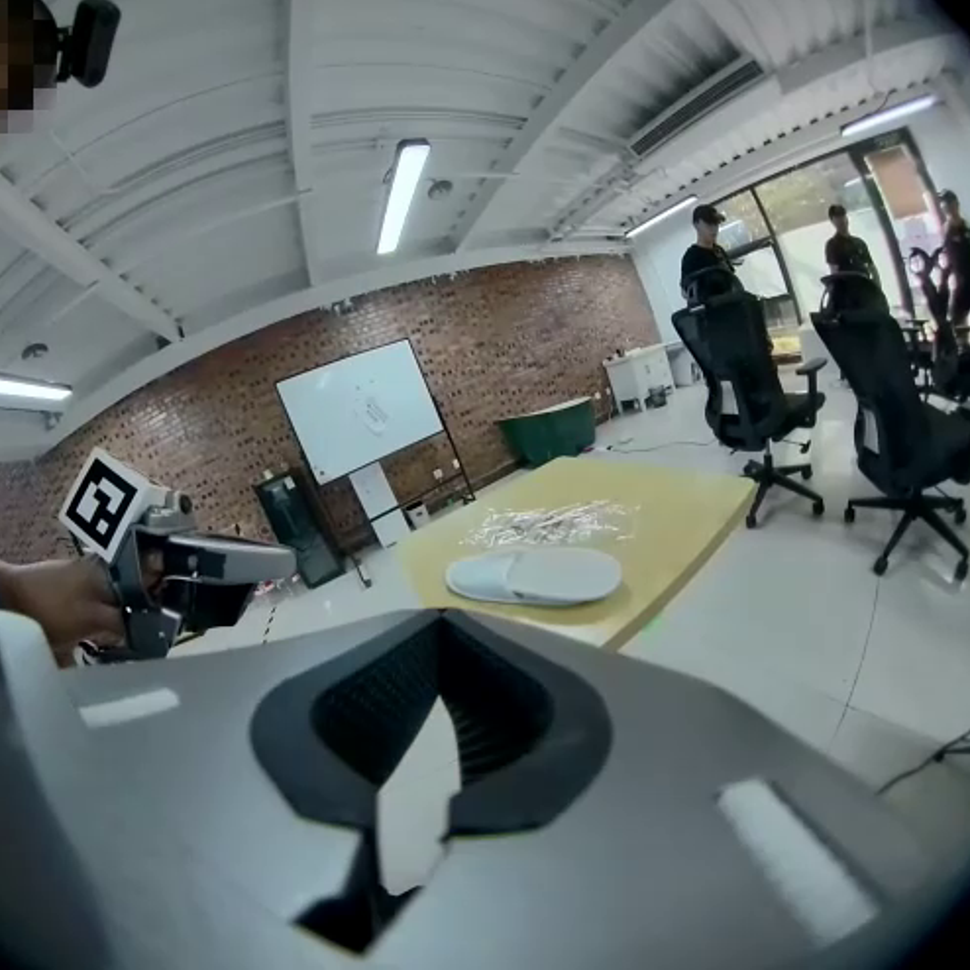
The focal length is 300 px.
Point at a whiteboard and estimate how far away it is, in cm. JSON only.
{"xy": [356, 409], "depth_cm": 235.2}
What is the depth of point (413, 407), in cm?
254.5
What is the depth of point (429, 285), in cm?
306.5
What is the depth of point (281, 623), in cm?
207.2
